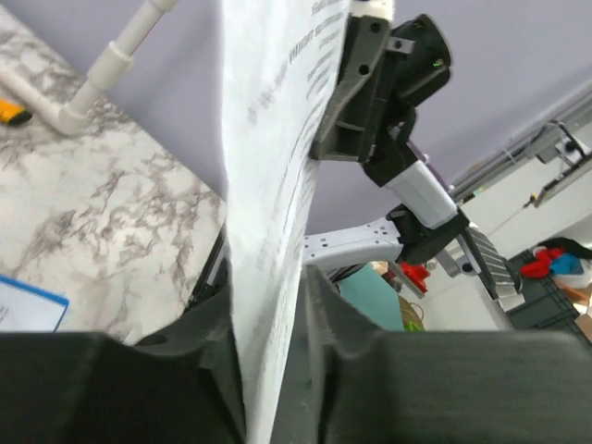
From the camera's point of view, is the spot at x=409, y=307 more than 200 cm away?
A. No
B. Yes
B. Yes
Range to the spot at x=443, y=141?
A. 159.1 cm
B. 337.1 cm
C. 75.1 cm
C. 75.1 cm
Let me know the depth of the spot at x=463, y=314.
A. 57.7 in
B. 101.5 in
B. 101.5 in
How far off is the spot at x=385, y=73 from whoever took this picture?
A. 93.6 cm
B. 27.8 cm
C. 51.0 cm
B. 27.8 cm
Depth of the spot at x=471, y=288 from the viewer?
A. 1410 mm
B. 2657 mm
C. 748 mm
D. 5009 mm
B. 2657 mm
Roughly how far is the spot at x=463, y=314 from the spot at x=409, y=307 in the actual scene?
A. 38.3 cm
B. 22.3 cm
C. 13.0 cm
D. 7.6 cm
A. 38.3 cm
